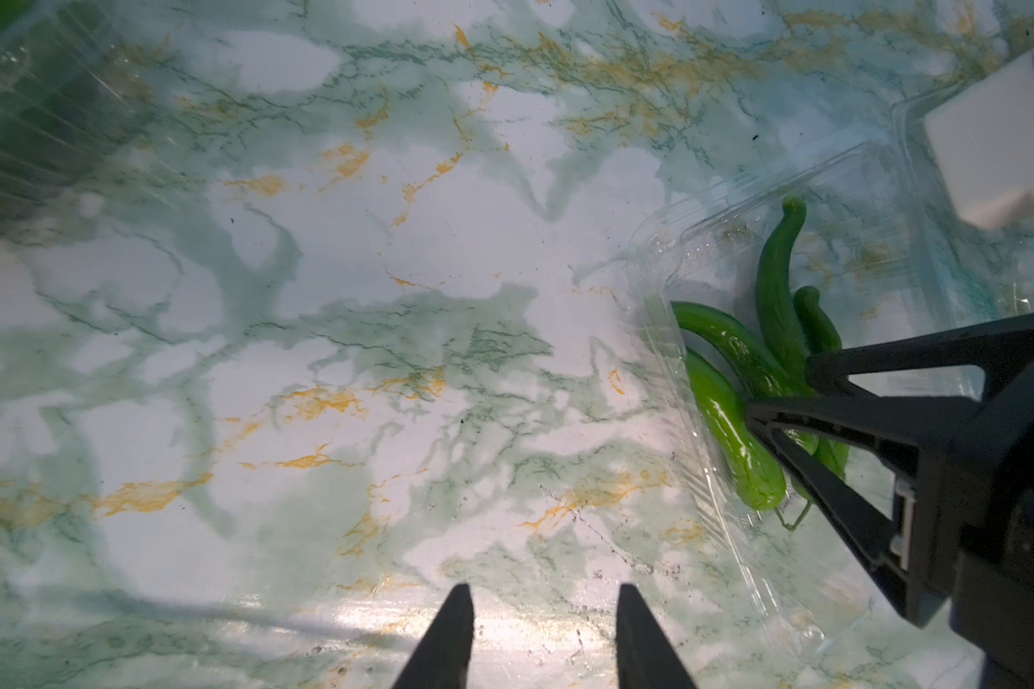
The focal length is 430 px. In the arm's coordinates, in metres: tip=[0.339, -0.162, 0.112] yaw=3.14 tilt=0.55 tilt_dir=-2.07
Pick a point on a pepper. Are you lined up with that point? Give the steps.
Pepper: at (757, 474)
Going straight down, the gripper lands at: (470, 488)
Offset right in the image ≈ 0.129 m
Offset up in the image ≈ 0.003 m
Image right, in the arm's axes = (cos(yaw), sin(yaw)) = (cos(3.14), sin(3.14)) = (-1.000, 0.002)
Image up, in the arm's axes = (-sin(yaw), cos(yaw)) = (-0.002, -1.000)
Move = offset right × image right + offset up × image up = 0.129 × (-1.000, 0.002) + 0.003 × (-0.002, -1.000) = (-0.129, -0.003) m
New position = tip + move = (0.339, -0.162) + (-0.129, -0.003) = (0.210, -0.165) m
Distance to move = √((-0.129)² + (-0.003)²) = 0.129 m
Lined up (within 0.02 m)? 0.129 ≥ 0.02, so no
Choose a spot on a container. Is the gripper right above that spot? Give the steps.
Container: at (860, 248)
Going straight down, the gripper lands at: (470, 488)
Offset right in the image ≈ 0.216 m
Offset up in the image ≈ 0.111 m
Image right, in the arm's axes = (cos(yaw), sin(yaw)) = (cos(3.14), sin(3.14)) = (-1.000, 0.002)
Image up, in the arm's axes = (-sin(yaw), cos(yaw)) = (-0.002, -1.000)
Move = offset right × image right + offset up × image up = 0.216 × (-1.000, 0.002) + 0.111 × (-0.002, -1.000) = (-0.216, -0.111) m
New position = tip + move = (0.339, -0.162) + (-0.216, -0.111) = (0.123, -0.273) m
Distance to move = √((-0.216)² + (-0.111)²) = 0.243 m
Lined up (within 0.02 m)? 0.243 ≥ 0.02, so no
